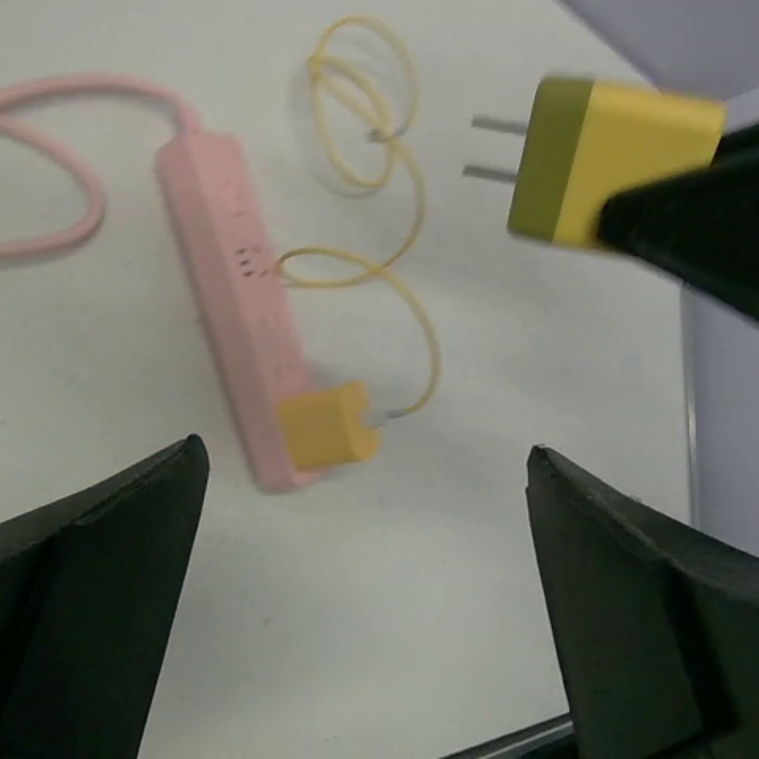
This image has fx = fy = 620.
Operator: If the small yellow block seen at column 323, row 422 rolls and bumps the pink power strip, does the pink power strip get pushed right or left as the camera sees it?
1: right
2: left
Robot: 2
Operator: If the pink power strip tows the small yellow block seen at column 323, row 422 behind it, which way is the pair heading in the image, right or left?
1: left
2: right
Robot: 1
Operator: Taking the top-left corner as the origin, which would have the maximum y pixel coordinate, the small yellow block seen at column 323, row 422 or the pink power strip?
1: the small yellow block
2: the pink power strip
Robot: 1
